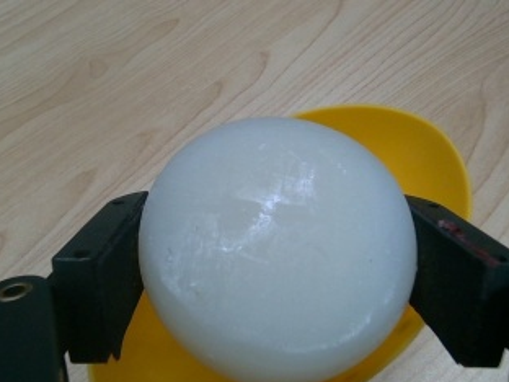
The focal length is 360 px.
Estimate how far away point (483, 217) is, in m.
0.16
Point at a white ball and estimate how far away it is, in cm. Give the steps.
Location: (276, 232)
Edges: (182, 344), (371, 155)
Apparent size = sqrt((371 - 182)^2 + (344 - 155)^2) = 267 px
True size: about 6.0 cm
Distance = focal length * true size / apparent size = 360 * 6.0 / 267 = 8.1 cm
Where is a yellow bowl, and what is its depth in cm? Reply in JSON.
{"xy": [157, 368], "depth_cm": 10.6}
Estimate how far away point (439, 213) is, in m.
0.08
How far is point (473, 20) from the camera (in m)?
0.21
